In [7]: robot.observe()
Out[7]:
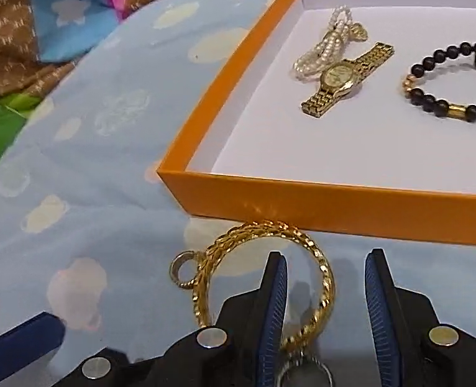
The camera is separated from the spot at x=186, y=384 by 7 centimetres.
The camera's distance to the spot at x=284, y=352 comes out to 13 centimetres.
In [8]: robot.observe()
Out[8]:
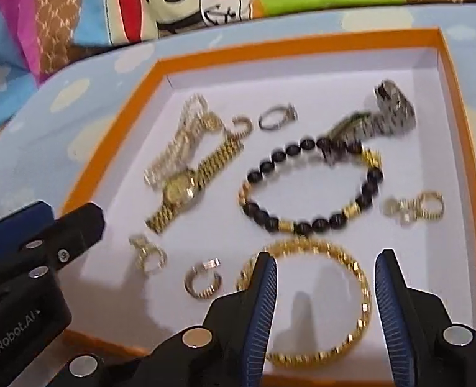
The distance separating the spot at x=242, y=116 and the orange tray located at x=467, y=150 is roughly 15 centimetres.
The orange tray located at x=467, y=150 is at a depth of 15 centimetres.
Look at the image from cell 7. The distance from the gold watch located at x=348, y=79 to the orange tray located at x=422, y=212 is 10 centimetres.
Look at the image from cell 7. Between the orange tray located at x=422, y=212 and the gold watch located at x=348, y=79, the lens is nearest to the orange tray.
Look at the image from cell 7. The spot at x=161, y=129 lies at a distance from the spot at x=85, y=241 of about 9 centimetres.
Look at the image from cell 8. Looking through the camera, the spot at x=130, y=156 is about 26 centimetres away.
